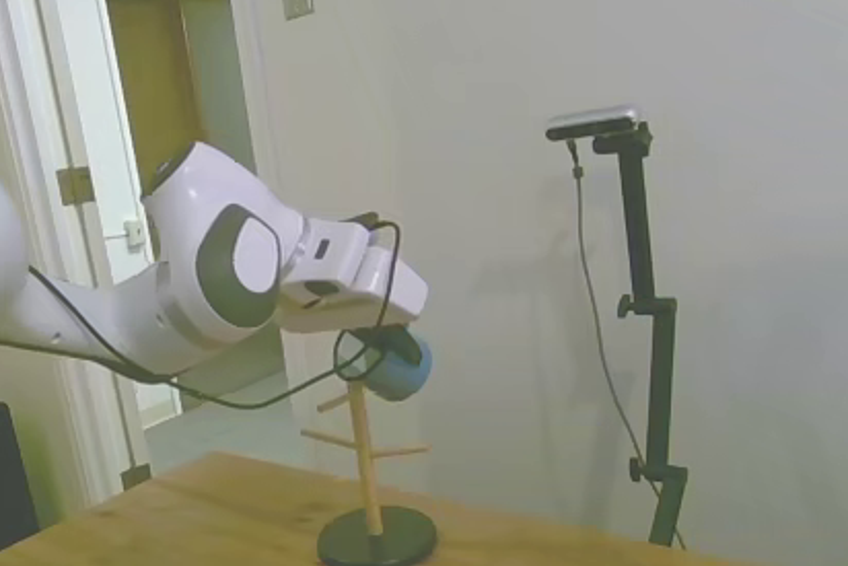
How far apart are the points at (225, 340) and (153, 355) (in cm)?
7.3
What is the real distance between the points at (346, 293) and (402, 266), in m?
0.06
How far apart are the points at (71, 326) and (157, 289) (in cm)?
7.6
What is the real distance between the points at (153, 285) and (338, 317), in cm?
21.4
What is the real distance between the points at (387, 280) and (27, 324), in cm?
31.0
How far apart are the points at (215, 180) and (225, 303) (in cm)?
11.6
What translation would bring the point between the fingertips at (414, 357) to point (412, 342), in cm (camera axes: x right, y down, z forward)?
-0.4, -1.6, -1.7
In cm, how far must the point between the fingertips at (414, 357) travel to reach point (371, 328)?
8.1
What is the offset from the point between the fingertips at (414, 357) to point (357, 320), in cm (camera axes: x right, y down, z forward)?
-6.6, -3.7, -8.1
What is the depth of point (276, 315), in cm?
87.1
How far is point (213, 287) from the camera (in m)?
0.64
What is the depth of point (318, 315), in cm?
83.4
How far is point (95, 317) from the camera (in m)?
0.69
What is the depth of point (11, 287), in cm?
52.6
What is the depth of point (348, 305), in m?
0.79
